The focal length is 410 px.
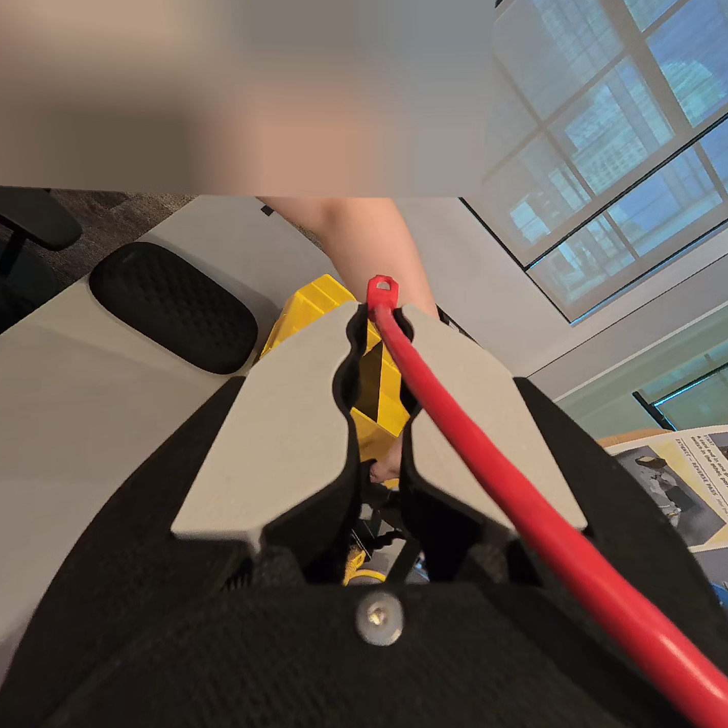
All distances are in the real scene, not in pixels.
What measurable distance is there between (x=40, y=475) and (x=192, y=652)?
35.3 centimetres

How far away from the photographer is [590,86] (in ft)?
7.944

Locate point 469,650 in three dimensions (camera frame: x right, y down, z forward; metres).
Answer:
(0.012, 0.032, 0.050)

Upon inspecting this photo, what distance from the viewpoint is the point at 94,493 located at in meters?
0.344

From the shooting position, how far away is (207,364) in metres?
0.473

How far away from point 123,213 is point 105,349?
1387 millimetres

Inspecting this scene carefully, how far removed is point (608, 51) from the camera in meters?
2.302

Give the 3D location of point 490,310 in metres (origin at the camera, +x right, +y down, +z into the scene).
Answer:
(1.093, -0.488, 3.429)

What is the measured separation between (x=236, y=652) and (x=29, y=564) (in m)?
0.334

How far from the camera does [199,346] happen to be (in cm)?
46.9

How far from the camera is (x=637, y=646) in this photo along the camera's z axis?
4.7 cm

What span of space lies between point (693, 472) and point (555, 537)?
0.557m

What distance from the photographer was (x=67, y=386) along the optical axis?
0.370 m

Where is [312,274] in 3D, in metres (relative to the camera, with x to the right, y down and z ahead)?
(-0.095, -0.176, 0.769)

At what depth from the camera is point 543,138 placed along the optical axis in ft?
8.653

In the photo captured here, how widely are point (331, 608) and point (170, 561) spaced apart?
2.6cm

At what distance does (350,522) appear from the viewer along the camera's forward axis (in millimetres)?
82

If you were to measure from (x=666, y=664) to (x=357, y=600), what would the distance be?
0.113 ft
